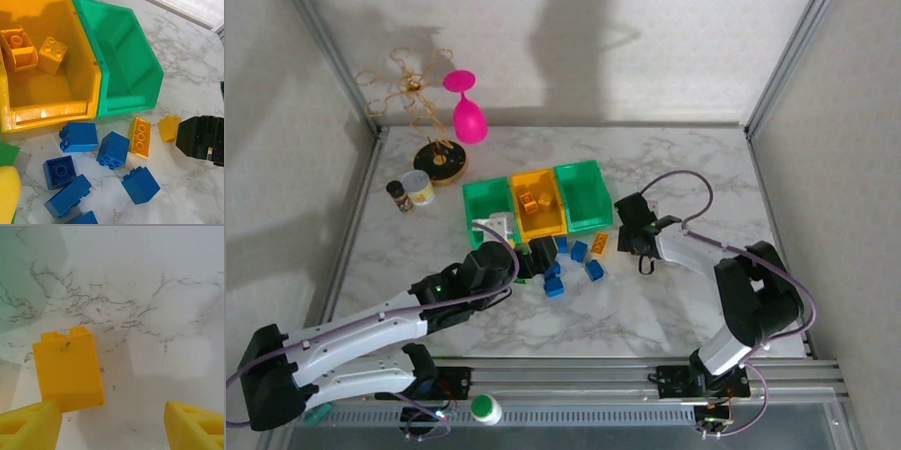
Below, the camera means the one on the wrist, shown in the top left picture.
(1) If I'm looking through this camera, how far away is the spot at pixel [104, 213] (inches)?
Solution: It's about 11.1 in away.
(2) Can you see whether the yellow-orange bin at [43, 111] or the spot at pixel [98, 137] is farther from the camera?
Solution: The spot at pixel [98, 137] is further.
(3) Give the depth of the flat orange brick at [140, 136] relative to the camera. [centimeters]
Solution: About 34.7 cm.
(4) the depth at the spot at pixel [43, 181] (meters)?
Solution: Roughly 0.265 m from the viewpoint.
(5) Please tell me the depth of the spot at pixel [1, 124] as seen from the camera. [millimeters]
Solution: 235 mm from the camera.
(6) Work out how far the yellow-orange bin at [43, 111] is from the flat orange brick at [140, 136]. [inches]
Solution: ~6.3 in
